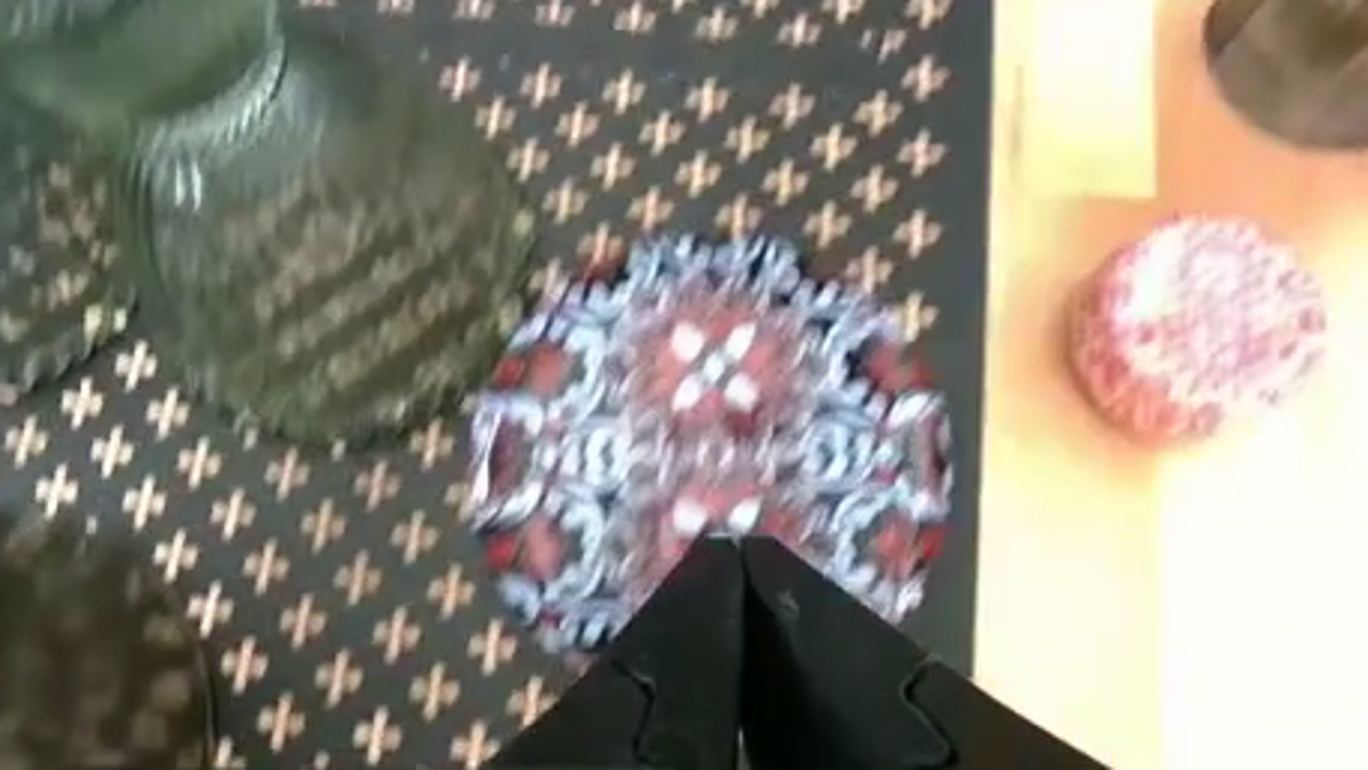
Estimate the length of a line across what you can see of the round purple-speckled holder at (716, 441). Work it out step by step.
Real span ≈ 6.2 cm
Edge pixels: (472, 462), (945, 412)
Span in the image = √((945 - 472)² + (462 - 412)²) = 476 px
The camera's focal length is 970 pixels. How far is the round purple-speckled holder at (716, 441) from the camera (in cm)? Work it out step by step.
Distance from the camera = focal length · real span / span in the image = 970 · 6.2 / 476 = 12.6 cm
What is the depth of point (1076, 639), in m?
0.28
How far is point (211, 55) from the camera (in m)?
0.10
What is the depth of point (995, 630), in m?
0.28
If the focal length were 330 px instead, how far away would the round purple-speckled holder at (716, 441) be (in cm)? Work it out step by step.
Distance from the camera = focal length · real span / span in the image = 330 · 6.2 / 476 = 4.3 cm
